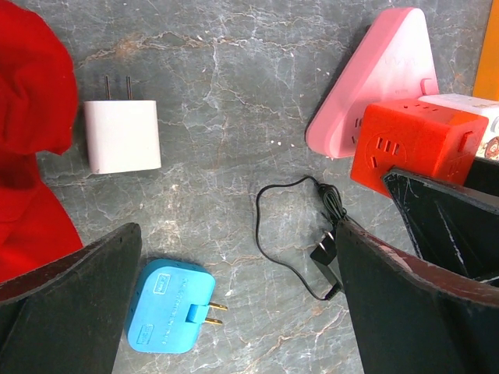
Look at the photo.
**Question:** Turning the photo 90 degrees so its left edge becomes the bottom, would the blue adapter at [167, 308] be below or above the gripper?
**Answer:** below

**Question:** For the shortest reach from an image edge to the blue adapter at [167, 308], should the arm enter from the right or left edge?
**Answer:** left

